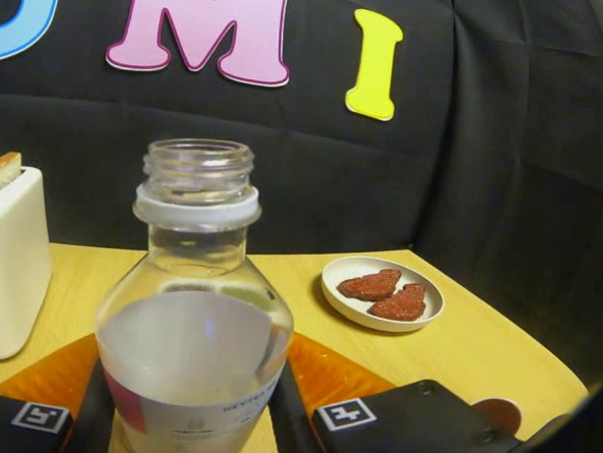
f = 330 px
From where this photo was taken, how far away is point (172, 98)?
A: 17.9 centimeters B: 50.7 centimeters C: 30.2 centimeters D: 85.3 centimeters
B
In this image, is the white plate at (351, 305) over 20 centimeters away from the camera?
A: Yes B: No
A
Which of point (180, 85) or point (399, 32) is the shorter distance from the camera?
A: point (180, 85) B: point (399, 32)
A
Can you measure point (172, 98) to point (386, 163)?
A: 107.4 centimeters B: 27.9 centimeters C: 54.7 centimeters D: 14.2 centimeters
C
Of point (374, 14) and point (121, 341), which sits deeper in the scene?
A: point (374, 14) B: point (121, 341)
A
